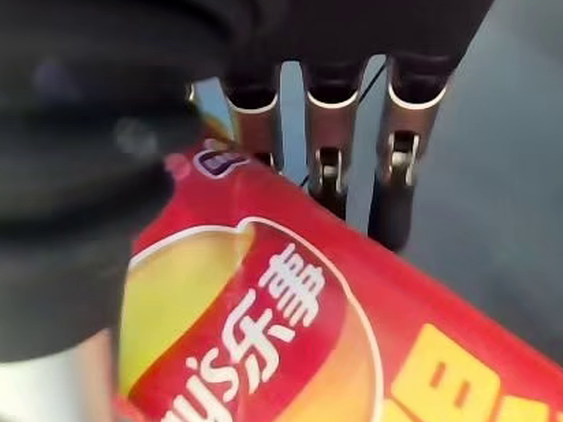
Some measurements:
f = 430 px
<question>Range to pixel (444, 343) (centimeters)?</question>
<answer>Roughly 8.6 cm from the viewpoint.</answer>
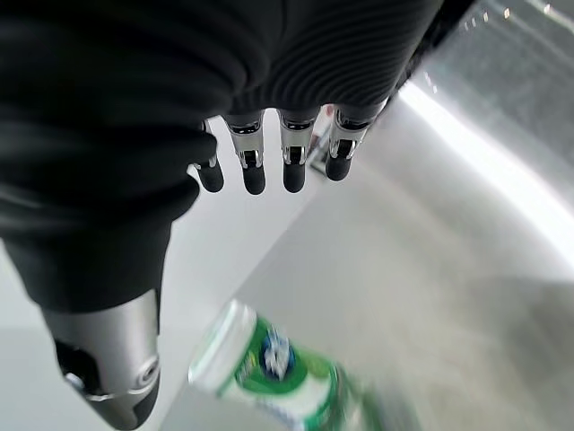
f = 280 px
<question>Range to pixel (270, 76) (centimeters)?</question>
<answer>Roughly 7.5 cm from the viewpoint.</answer>
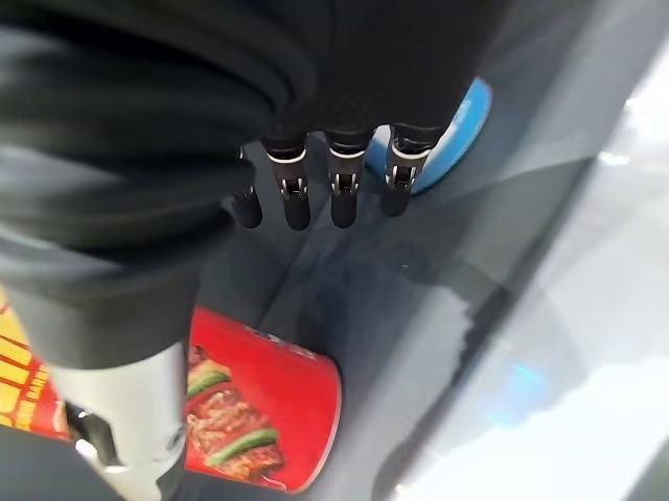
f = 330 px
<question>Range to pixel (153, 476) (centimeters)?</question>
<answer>Roughly 7.4 cm from the viewpoint.</answer>
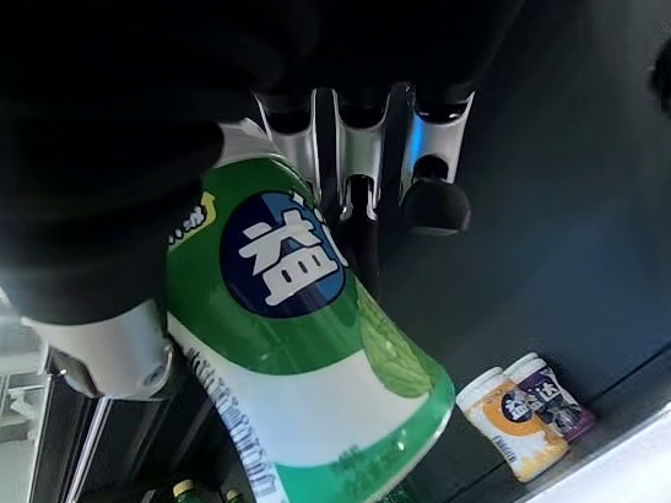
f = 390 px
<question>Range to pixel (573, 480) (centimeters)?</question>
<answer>Roughly 22.2 cm from the viewpoint.</answer>
